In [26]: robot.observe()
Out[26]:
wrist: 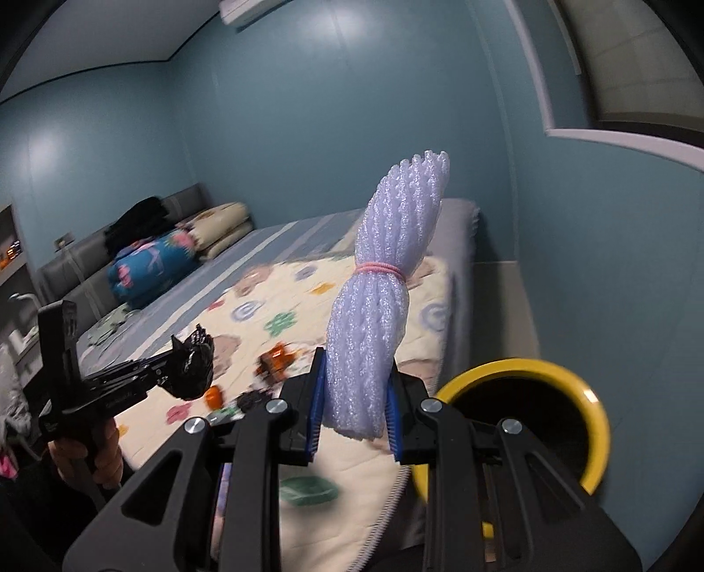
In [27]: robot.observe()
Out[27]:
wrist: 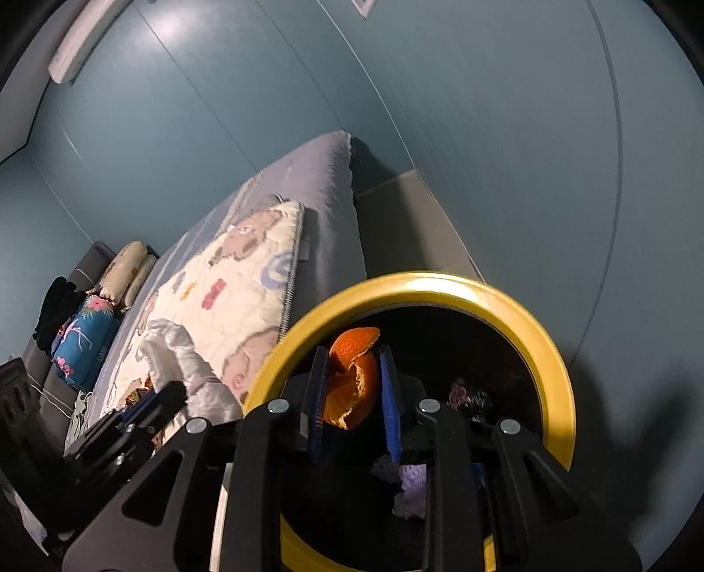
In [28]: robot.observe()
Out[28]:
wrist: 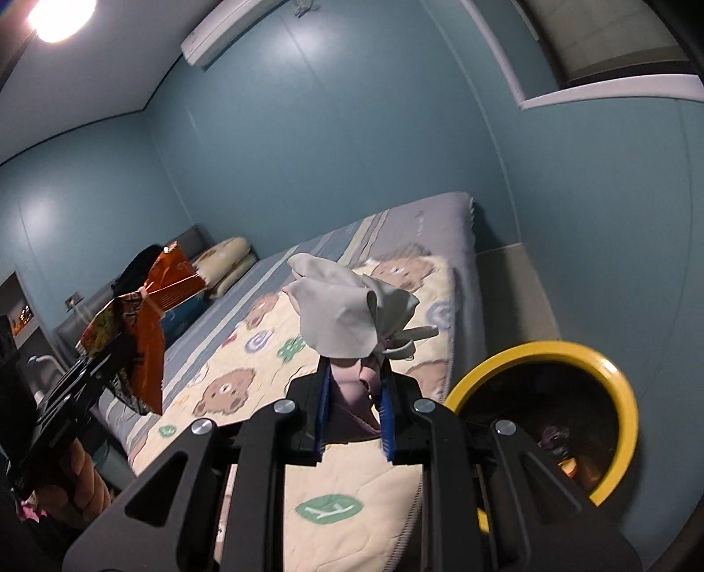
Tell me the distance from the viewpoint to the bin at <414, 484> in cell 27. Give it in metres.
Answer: approximately 0.26 metres
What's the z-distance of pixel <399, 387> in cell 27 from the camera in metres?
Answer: approximately 0.09 metres
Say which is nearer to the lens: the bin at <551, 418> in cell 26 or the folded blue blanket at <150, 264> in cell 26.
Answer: the bin
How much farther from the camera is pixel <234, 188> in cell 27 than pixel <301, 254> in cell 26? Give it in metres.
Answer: 0.27 metres
